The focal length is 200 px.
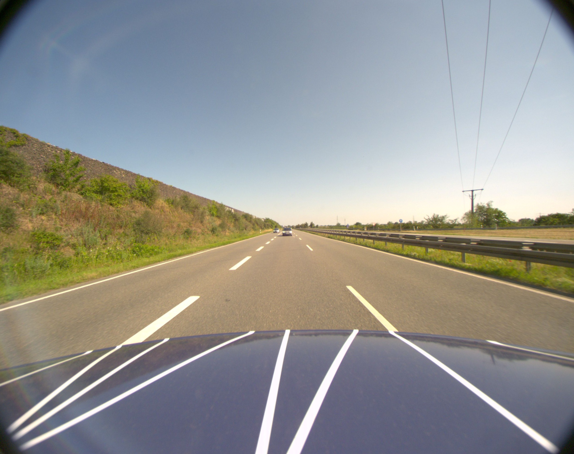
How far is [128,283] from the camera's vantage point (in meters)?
6.66

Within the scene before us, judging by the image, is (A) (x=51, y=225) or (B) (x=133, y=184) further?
(B) (x=133, y=184)

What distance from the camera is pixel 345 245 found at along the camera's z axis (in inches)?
652

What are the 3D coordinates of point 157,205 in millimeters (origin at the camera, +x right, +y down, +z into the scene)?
(-12382, -2280, 19048)

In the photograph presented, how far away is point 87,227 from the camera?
11612 millimetres

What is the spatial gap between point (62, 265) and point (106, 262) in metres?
1.65

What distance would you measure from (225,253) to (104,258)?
6.21 meters

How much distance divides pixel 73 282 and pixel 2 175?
329 inches

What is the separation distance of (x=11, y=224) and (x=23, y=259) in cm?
194

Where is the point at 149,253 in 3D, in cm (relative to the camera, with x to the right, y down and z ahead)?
(-920, 161, 1337)

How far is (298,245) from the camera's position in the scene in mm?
17885

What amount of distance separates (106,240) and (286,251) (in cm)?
1095

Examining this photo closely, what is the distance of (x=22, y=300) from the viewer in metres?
5.18

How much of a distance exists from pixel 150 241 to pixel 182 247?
2.71m

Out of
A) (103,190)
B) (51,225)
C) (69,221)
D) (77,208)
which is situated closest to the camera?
(51,225)

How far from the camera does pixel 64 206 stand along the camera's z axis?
1138cm

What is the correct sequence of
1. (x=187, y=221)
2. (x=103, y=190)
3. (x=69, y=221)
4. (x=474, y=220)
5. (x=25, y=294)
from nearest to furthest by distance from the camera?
1. (x=25, y=294)
2. (x=69, y=221)
3. (x=103, y=190)
4. (x=187, y=221)
5. (x=474, y=220)

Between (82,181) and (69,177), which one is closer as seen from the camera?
(69,177)

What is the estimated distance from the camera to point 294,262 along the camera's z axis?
9.40 m

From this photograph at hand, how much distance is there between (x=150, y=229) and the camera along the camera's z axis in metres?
15.6

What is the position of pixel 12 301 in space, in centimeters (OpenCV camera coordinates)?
(-686, 180, 502)

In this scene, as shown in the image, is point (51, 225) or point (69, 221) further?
point (69, 221)

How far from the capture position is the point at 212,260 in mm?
11108
